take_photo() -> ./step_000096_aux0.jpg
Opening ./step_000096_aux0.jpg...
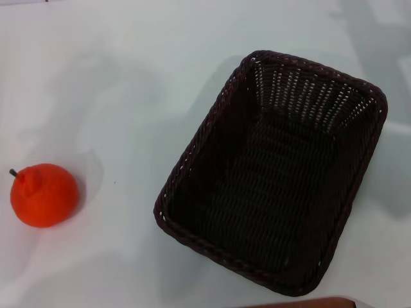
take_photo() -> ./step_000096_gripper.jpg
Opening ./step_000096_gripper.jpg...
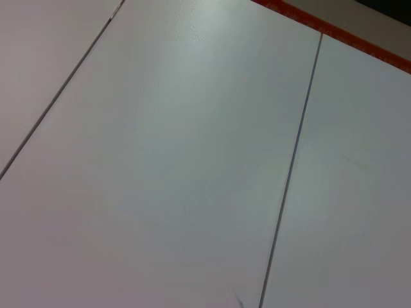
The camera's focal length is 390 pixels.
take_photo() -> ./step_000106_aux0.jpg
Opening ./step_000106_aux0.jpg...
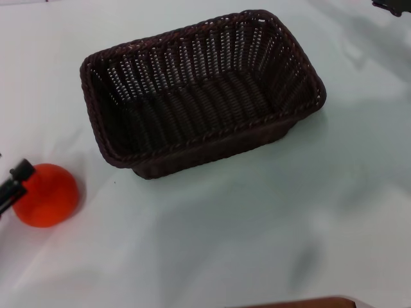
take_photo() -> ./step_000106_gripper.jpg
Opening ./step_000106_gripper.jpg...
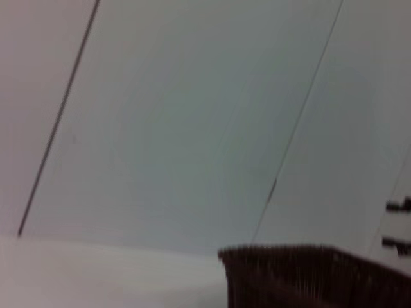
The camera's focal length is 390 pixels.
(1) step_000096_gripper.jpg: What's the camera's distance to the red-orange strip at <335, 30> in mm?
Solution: It's about 1945 mm away.
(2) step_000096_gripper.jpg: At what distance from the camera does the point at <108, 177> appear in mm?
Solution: Depth: 559 mm.
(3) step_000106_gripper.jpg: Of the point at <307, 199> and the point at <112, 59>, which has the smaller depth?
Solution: The point at <112, 59> is the nearer one.
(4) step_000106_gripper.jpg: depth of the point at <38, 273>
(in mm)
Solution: 505 mm or so.
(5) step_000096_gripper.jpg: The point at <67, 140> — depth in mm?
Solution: 572 mm, roughly.
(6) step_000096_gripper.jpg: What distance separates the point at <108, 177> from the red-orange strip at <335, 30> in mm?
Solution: Just about 1722 mm.
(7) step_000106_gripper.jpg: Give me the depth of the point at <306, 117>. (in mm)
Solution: Roughly 746 mm.
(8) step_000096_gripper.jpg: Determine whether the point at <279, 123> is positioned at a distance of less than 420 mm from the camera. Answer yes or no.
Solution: No.
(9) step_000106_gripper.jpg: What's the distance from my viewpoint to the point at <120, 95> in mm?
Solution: It's roughly 575 mm from the lens.
